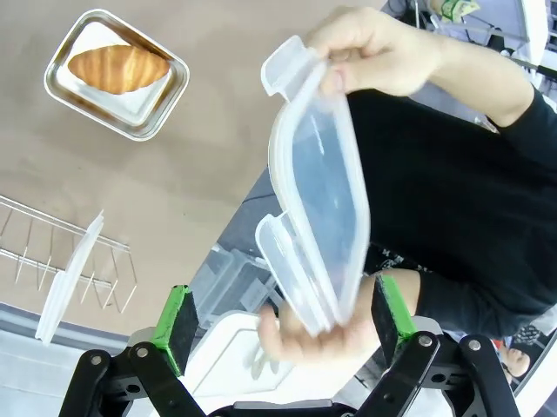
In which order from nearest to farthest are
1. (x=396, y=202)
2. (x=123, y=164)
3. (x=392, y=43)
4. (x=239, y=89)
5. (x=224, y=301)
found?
(x=392, y=43) → (x=123, y=164) → (x=239, y=89) → (x=396, y=202) → (x=224, y=301)

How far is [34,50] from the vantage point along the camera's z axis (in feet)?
0.957

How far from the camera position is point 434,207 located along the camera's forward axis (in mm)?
533

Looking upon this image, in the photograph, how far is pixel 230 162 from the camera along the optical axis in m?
0.563

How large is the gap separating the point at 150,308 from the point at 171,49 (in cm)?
49.4

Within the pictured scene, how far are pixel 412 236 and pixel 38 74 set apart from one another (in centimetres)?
68.5

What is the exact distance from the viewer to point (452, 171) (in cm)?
50.8

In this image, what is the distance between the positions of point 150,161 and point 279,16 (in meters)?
0.330

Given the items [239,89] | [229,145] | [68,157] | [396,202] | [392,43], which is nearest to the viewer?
[392,43]

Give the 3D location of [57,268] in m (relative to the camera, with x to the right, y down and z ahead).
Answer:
(-0.380, 0.093, 0.448)

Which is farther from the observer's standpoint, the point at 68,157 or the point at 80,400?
the point at 68,157

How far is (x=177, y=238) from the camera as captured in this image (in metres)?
0.572

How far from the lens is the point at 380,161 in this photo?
0.615 meters

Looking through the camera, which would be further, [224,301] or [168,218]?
[224,301]

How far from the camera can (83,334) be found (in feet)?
5.053

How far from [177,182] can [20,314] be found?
150.8 cm

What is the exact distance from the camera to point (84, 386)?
0.236 feet

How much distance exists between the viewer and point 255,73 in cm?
50.5

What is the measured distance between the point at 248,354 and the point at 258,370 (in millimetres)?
89

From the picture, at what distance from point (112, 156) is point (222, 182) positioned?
0.205 metres

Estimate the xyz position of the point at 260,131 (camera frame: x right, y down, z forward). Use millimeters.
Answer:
(-33, -152, 569)

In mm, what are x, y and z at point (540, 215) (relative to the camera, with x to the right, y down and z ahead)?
(426, 1, 389)

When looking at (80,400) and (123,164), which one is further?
(123,164)
